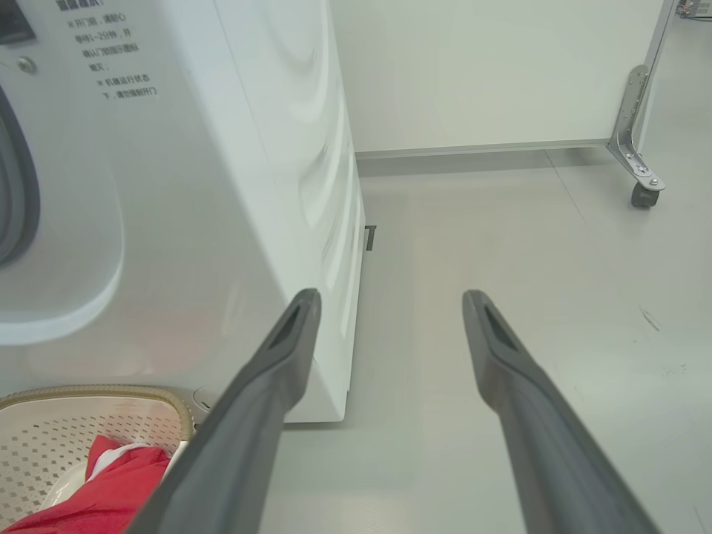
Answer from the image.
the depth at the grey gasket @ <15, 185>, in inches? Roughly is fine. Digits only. 10
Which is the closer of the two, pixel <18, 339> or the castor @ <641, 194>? pixel <18, 339>
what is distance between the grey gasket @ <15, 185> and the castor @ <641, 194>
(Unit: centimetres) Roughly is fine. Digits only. 93
